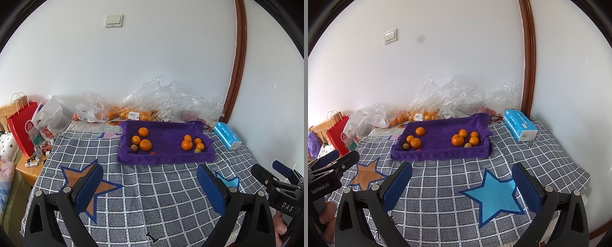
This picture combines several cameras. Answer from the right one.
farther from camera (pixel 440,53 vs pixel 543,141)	pixel 440,53
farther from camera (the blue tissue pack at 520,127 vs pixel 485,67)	pixel 485,67
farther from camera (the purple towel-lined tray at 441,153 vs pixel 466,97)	pixel 466,97
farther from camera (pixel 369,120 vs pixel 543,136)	pixel 369,120
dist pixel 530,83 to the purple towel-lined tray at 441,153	63.8 cm
